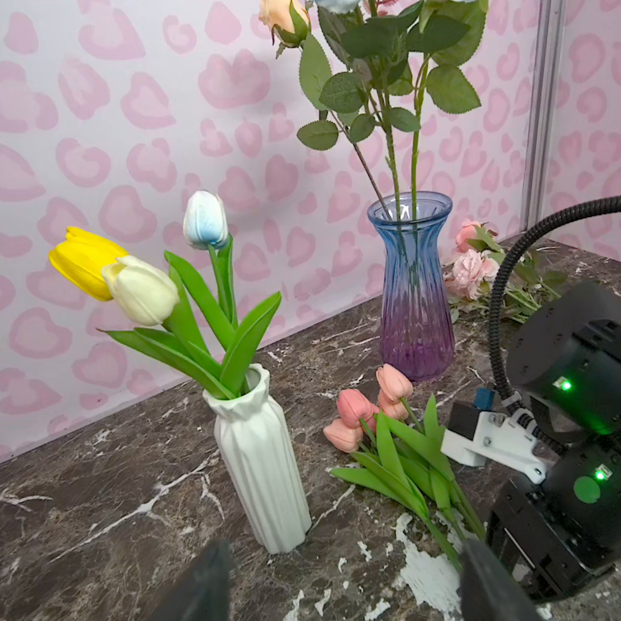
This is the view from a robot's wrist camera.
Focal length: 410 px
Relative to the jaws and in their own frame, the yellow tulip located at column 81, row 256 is 6.1 inches left, 0.5 inches up and 6.8 inches forward.
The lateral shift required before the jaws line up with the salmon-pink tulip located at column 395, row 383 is 2.4 inches right.
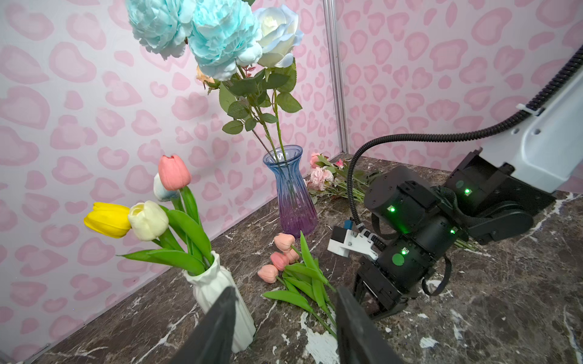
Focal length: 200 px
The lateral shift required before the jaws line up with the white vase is 4.3 inches left.
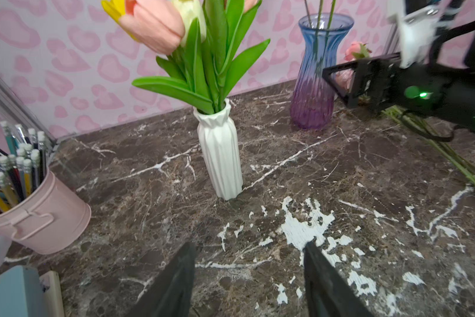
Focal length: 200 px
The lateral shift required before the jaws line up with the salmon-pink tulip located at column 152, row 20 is 2.6 inches left.
